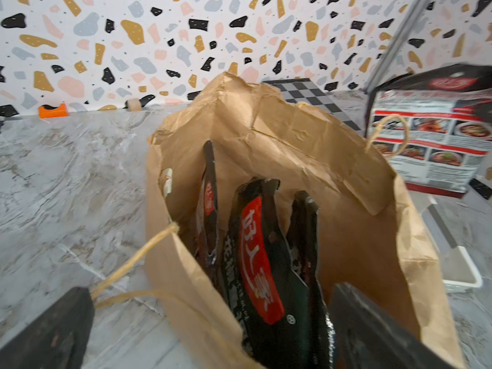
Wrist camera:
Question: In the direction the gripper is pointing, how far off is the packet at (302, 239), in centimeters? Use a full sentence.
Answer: The along-axis distance from the fingertips to the packet at (302, 239) works out to 10.3 centimeters.

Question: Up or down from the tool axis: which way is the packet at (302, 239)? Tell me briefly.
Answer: The gripper should go down.

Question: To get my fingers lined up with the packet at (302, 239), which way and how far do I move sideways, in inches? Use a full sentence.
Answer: The side-to-side move that centers the gripper on the packet at (302, 239) is 3.2 inches right.

